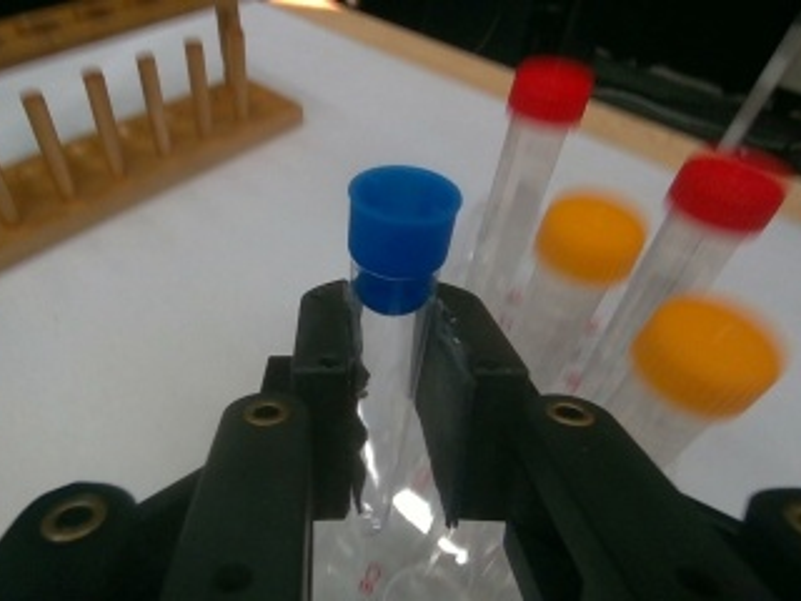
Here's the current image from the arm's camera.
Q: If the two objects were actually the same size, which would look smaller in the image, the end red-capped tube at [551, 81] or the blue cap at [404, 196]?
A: the end red-capped tube
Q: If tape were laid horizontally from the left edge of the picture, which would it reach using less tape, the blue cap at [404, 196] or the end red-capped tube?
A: the blue cap
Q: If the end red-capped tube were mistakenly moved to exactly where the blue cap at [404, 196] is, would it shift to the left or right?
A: left
